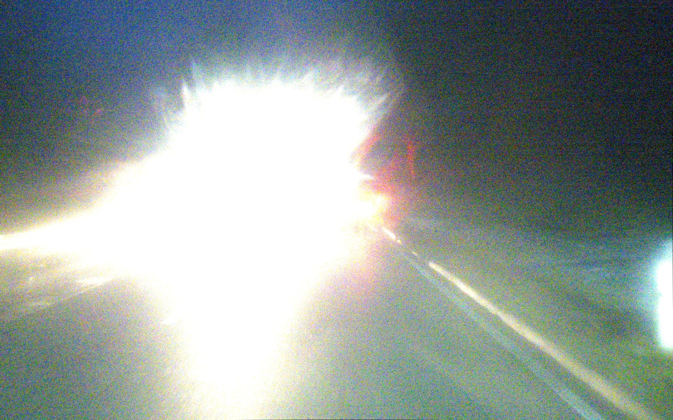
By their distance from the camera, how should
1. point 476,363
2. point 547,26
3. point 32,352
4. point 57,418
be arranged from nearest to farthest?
point 57,418 → point 476,363 → point 32,352 → point 547,26

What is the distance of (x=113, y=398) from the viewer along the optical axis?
777cm

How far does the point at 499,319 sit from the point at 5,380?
5.83m

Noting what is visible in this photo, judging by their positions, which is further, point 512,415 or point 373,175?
point 373,175

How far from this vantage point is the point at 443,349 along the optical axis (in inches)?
403

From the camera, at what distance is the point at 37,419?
722 cm

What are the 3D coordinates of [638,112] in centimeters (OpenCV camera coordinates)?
(828, -253, 3269)

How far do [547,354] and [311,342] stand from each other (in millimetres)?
2058

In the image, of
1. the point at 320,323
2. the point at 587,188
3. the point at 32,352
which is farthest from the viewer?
the point at 587,188

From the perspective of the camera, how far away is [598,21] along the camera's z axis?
35422 millimetres

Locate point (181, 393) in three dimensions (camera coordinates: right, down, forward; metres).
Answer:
(-1.02, 1.24, 7.98)

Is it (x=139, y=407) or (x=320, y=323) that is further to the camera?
(x=320, y=323)

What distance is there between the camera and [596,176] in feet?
101

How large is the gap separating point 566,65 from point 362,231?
311 inches

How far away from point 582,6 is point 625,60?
3447 mm

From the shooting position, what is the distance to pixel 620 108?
33.0 m

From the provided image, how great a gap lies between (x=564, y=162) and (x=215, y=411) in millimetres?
30509

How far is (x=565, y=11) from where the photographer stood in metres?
36.9

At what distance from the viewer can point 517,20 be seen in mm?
36552

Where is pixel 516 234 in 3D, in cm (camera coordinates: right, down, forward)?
(405, 63, 2668)

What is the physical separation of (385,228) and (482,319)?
20.4 m

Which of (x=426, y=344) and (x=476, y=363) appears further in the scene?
(x=426, y=344)

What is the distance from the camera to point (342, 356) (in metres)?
9.81
